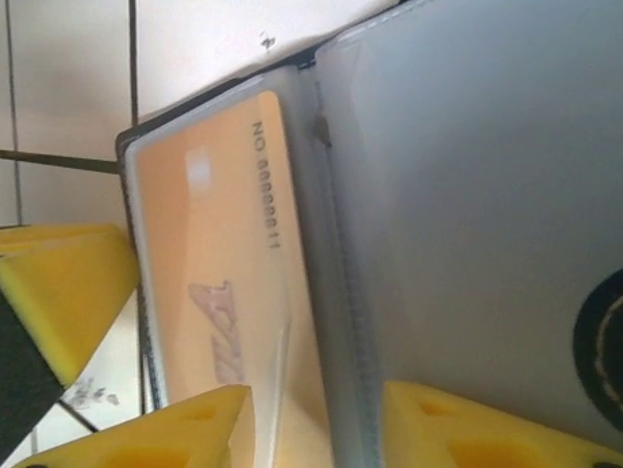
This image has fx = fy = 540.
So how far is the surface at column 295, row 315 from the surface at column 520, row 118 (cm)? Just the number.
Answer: 5.3
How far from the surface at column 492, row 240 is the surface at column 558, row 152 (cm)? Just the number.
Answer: 1.6
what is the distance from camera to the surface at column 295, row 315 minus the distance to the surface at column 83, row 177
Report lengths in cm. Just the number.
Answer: -8.3
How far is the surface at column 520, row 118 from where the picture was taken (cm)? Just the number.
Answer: 7.4
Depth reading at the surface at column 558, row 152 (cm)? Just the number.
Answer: 7.1
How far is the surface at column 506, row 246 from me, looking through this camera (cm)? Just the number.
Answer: 7.8
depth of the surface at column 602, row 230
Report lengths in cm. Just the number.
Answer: 6.9
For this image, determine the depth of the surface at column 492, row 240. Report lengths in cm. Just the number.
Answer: 7.9
